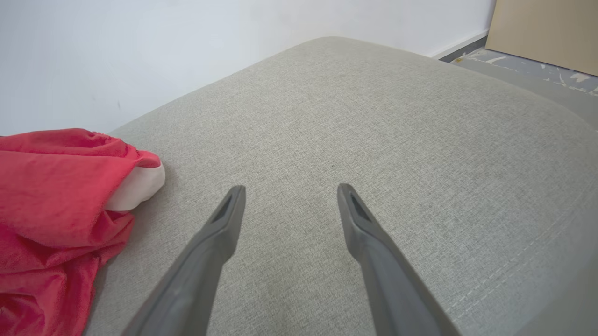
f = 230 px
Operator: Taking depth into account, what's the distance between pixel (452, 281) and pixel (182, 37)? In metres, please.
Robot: About 0.626 m.
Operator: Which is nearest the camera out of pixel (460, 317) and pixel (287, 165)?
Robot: Pixel (460, 317).
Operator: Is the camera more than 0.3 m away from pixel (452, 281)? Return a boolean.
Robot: False
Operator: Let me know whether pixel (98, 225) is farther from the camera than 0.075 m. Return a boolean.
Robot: True
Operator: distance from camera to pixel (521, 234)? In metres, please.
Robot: About 0.149 m.
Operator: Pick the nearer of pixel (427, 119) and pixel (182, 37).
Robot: Pixel (427, 119).
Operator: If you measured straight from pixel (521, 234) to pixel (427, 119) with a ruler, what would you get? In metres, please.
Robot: About 0.118 m.
